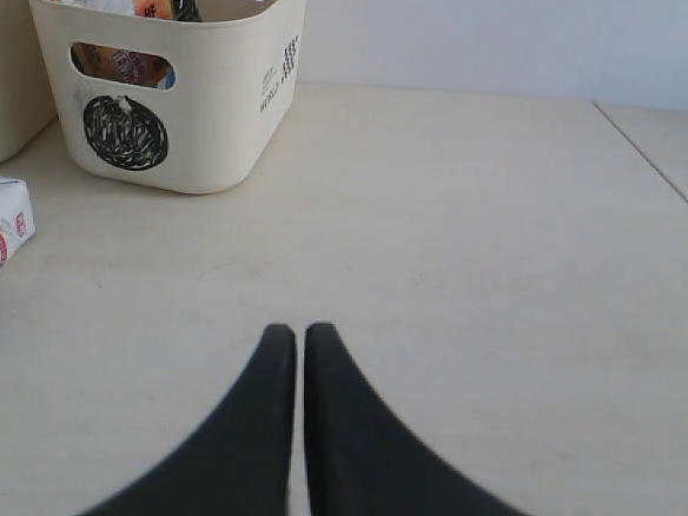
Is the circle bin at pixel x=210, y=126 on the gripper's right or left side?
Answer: Left.
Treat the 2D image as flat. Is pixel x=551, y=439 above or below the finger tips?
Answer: Below.
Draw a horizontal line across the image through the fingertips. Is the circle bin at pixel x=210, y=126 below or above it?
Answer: Above.
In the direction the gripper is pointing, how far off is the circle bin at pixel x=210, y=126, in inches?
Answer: 12.4 in.
